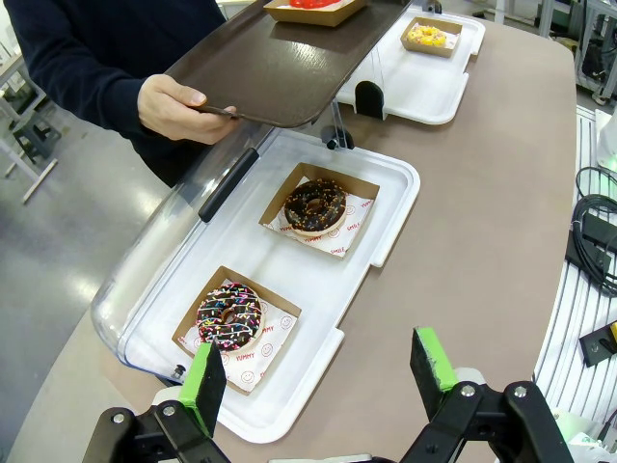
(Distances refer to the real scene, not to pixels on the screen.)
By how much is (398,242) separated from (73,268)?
2069 millimetres

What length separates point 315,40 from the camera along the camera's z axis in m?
0.44

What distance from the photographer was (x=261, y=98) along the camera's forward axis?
396mm

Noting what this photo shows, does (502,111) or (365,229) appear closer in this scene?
(365,229)

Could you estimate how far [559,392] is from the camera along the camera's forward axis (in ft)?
1.47

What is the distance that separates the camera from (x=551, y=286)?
0.41 meters

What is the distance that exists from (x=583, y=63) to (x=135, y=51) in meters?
2.32

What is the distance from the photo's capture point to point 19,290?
182.5 cm

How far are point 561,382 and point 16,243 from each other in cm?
319.9

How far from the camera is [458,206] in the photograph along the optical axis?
0.50m

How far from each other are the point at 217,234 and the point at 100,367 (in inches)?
12.08

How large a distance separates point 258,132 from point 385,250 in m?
0.22

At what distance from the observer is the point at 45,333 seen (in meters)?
1.62

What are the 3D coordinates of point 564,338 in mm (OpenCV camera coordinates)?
(464, 184, 493)

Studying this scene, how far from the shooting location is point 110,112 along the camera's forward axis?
1.325 ft

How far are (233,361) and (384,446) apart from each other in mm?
223

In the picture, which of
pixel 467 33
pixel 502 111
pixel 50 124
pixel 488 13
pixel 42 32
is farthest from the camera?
pixel 50 124

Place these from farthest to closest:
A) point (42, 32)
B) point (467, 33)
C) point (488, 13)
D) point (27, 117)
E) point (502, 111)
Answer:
point (27, 117)
point (488, 13)
point (467, 33)
point (502, 111)
point (42, 32)

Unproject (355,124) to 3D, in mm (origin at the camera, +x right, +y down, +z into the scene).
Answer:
(87, -207, 623)

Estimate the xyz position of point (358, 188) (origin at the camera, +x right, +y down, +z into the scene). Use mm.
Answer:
(75, -72, 523)

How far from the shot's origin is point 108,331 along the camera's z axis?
32.7cm

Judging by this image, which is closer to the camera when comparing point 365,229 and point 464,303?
point 464,303

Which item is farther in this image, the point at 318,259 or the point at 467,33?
the point at 467,33
